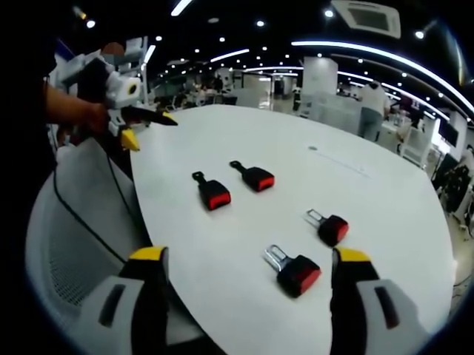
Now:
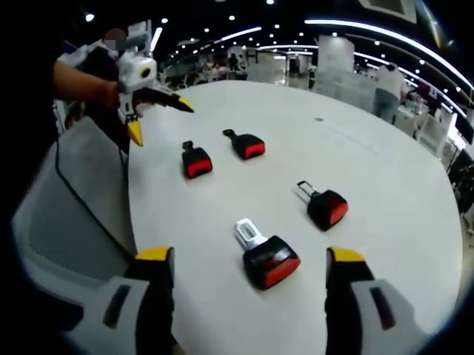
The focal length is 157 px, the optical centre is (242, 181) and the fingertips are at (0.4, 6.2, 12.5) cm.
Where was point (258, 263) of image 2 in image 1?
[291, 277]
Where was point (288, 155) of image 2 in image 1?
[293, 186]
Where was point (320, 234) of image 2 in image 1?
[329, 250]
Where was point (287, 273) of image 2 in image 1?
[313, 282]
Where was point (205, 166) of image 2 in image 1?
[225, 199]
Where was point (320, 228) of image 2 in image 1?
[329, 245]
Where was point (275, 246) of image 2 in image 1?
[302, 263]
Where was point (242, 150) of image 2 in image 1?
[255, 183]
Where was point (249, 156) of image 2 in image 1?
[261, 188]
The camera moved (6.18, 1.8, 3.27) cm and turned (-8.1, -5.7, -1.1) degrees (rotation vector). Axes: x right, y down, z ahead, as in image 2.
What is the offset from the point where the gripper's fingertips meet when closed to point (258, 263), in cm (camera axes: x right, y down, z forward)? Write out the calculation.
Same point in image 1: (291, 277)
Lens distortion: too large to triangulate
Estimated depth ~ 13.6 cm
Right of the camera ~ 1.6 cm
Down from the camera ~ 7.8 cm
Offset = (right, down, depth) - fingertips = (1.6, 7.8, 13.6) - (0.4, 6.2, 12.5) = (1.2, 1.6, 1.1) cm
Is that point where the fingertips would close? maybe
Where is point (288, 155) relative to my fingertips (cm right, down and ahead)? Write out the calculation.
Same point in image 1: (293, 186)
Lens distortion: small
With the camera's turn undone = (293, 186) rotated by (8.1, 5.7, 1.1) degrees = (311, 165)
Shift in x = 311 - 288 = 23 px
Pixels from centre = 311 - 242 = 69 px
Depth = (focal length * move right - pixels from centre * move ahead) / shift = (157 * 6.18 - 69 * 3.27) / 23 = (970.26 - 225.63) / 23 = 744.63 / 23 = 32.4 cm
Right of the camera ~ 9.9 cm
Down from the camera ~ -5.6 cm
Offset = (right, down, depth) - fingertips = (9.9, -5.6, 32.4) - (0.4, 6.2, 12.5) = (9.5, -11.8, 19.9) cm
Is that point where the fingertips would close? no
